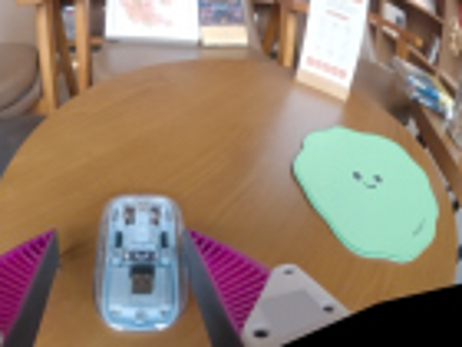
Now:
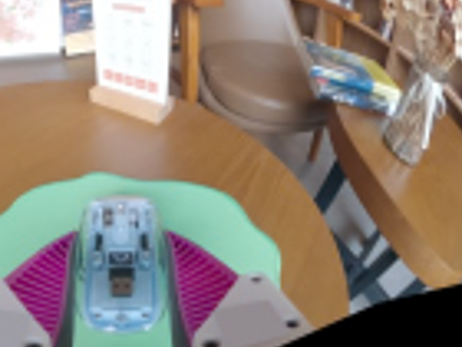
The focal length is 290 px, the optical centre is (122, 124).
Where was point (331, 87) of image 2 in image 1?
[418, 92]
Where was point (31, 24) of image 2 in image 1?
[168, 11]
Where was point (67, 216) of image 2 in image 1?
[338, 150]
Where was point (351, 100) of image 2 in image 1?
[428, 103]
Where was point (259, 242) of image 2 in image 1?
[417, 170]
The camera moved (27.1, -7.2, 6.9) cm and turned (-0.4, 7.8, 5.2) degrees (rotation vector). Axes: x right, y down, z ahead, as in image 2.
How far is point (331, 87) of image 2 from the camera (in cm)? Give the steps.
In image 1: (418, 92)
Lens distortion: too large to triangulate
Depth by eye ≈ 39.1 cm
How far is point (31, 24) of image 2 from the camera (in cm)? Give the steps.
In image 1: (168, 11)
Lens distortion: too large to triangulate
Depth by eye ≈ 80.6 cm
